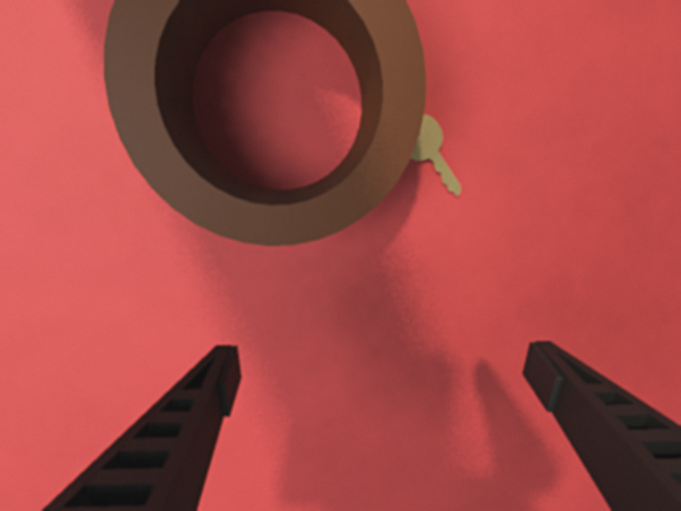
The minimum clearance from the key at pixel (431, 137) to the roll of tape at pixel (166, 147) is 0.004 m.
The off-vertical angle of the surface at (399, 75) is 90°.
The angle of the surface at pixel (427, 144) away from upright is 90°.
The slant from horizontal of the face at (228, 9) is 90°.
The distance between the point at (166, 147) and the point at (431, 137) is 0.117 m.
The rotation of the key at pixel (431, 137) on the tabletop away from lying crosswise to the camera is 52°.
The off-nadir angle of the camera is 18°.
